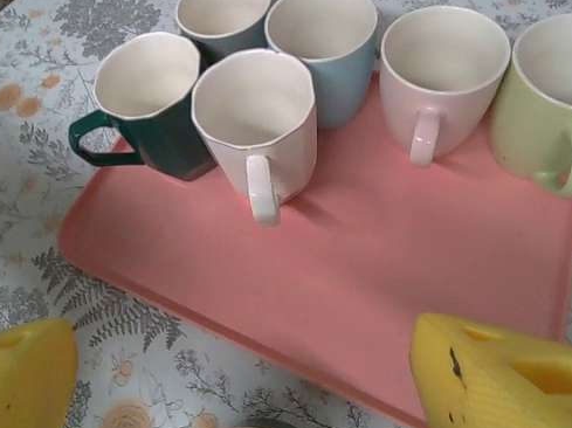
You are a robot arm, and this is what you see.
gripper right or left of the pink tray at pixel column 386, row 240?
left

Does the glossy white faceted ceramic mug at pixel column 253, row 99 lie within 2 centimeters of the gripper's aim line?
no

To get to the pink tray at pixel column 386, row 240 in this view, which way must the dark green mug at pixel column 146, row 78 slide, left or right?
right

Tell me whether the dark green mug at pixel column 146, row 78 needs to go down or up in the image to reach the pink tray at pixel column 386, row 240.
down

Find the light green mug at pixel column 550, row 122 in the image. Is the dark green mug at pixel column 146, row 78 to the right or left of it?
left

Must the pink mug at pixel column 442, row 53 travel right to line up horizontally with the gripper, which stays where it is?
no

Moving forward 60 centimeters, would the gripper's fingertips go farther than the glossy white faceted ceramic mug at pixel column 253, row 99?
yes

Looking from the light green mug at pixel column 550, row 122 in the image, is the pink mug at pixel column 442, row 53 up or down?
up

